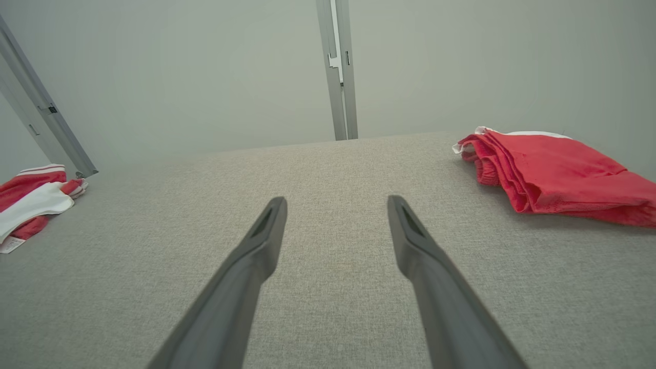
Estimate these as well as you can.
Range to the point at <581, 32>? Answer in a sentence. From the viewpoint of this photo, the point at <581, 32> is 0.611 m away.
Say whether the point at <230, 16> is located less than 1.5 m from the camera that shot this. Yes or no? Yes
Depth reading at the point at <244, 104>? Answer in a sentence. The point at <244, 104> is at a depth of 0.800 m.
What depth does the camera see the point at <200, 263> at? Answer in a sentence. The point at <200, 263> is at a depth of 0.265 m.
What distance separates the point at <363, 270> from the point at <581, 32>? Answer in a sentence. The vector from the point at <363, 270> to the point at <581, 32> has a length of 0.869 m.
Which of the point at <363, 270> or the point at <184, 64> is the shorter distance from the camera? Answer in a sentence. Checking the point at <363, 270> against the point at <184, 64>, the one with less depth is the point at <363, 270>.
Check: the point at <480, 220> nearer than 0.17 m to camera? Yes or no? No
